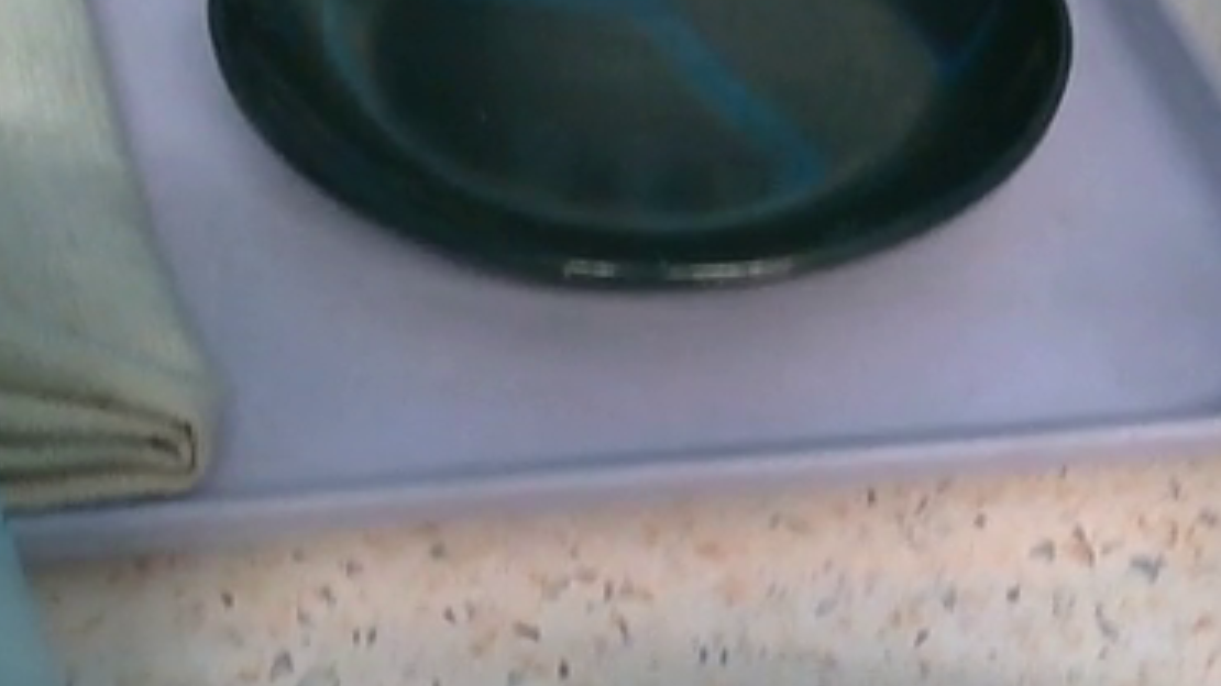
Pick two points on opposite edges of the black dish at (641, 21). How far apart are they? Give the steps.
Real size: about 14.8 cm
Edges: (212, 28), (1064, 28)
Size in pixels = 1064 - 212 = 852 px
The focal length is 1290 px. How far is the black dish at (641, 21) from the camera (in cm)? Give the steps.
Depth = focal length * real size / size in pixels = 1290 * 14.8 / 852 = 22.4 cm
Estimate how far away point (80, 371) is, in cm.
17.3
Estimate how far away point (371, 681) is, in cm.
17.0
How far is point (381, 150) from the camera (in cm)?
20.3
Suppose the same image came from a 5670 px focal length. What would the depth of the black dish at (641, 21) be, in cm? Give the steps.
Depth = focal length * real size / size in pixels = 5670 * 14.8 / 852 = 98.5 cm
